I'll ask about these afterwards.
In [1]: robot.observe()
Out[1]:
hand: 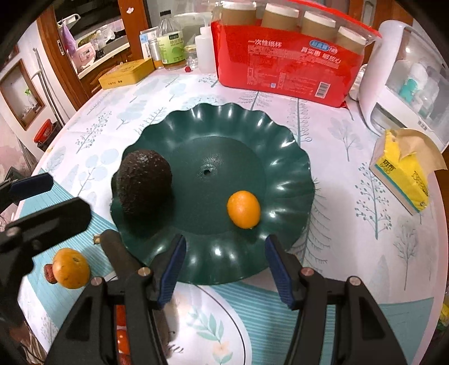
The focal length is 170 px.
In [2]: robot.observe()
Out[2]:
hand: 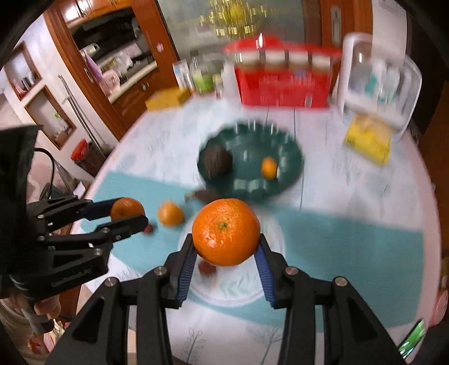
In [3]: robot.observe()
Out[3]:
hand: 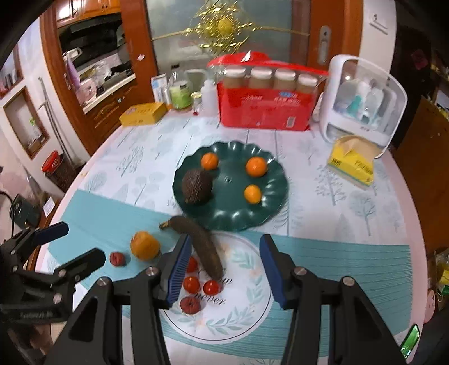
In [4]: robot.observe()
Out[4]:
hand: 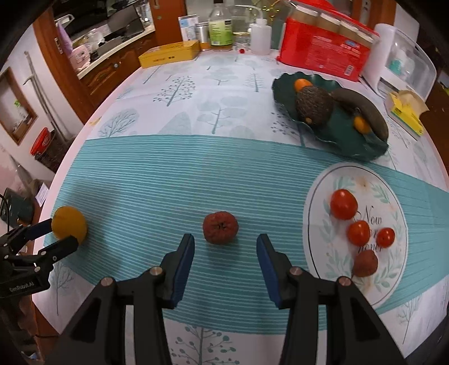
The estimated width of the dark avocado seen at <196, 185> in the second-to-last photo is six centimetres.
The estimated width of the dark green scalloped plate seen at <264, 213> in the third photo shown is twenty-four centimetres.
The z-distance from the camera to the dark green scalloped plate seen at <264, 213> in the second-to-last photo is thirty-one centimetres.
